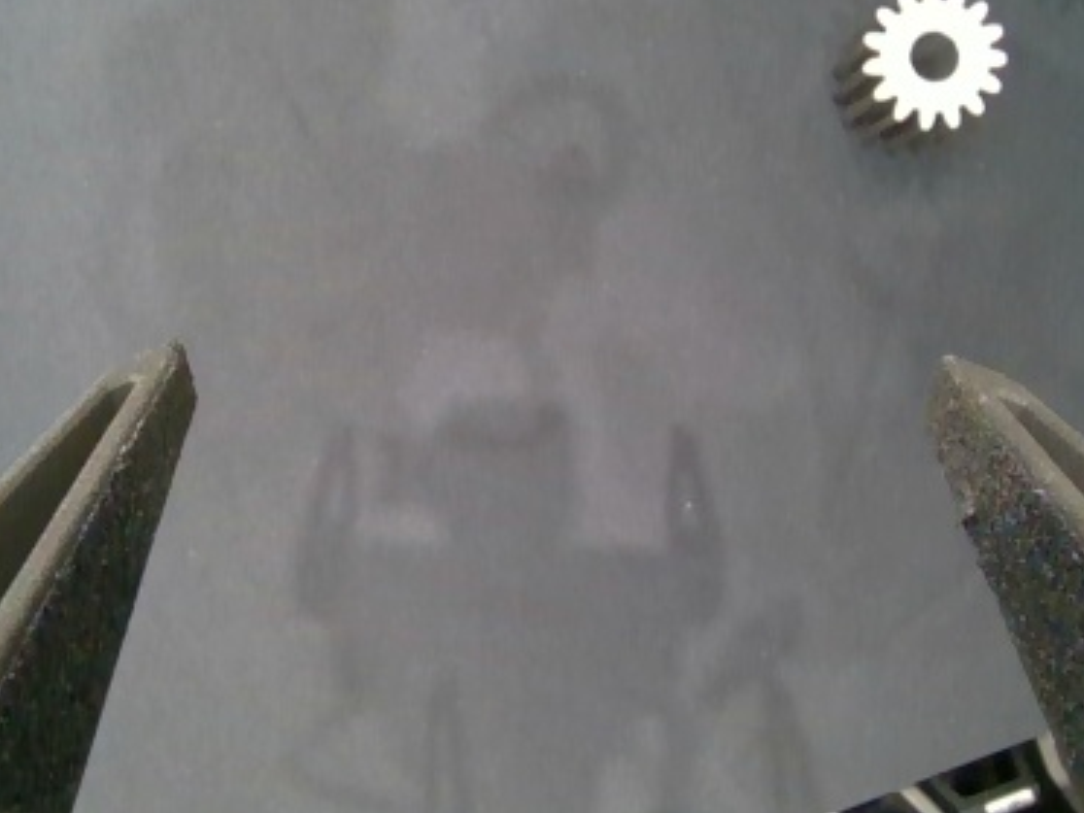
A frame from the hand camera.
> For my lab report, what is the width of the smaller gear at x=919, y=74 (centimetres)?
roughly 4.0 cm
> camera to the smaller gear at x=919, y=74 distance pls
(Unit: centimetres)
Approximately 29.4 cm.
